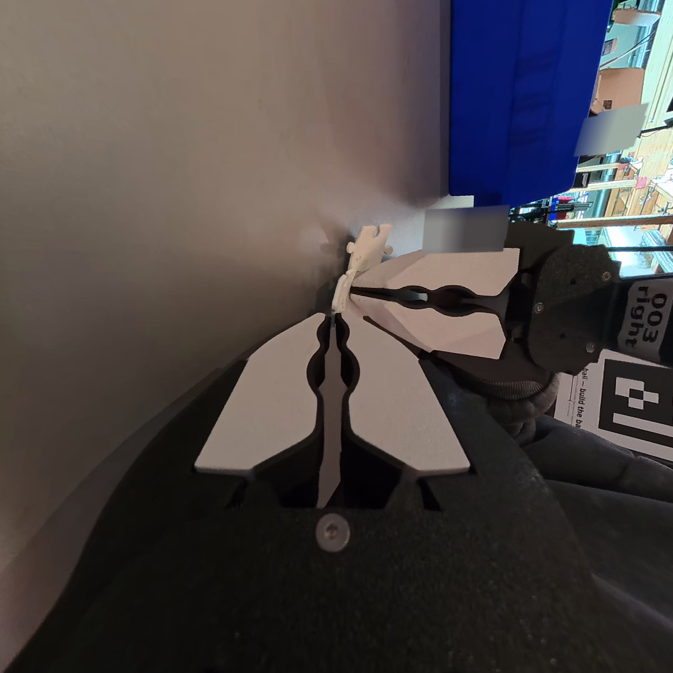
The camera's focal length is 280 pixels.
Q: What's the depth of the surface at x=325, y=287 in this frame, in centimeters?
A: I'd estimate 14.7 cm.
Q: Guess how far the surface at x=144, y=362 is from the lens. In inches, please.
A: 3.2 in from the camera.
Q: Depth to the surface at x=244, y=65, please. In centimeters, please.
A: Close to 9.4 cm.
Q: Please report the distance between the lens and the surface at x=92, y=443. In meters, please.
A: It's roughly 0.074 m from the lens.
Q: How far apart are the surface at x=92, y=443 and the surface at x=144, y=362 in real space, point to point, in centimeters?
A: Estimated: 2.4 cm.
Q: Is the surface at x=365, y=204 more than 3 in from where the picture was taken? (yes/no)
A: yes
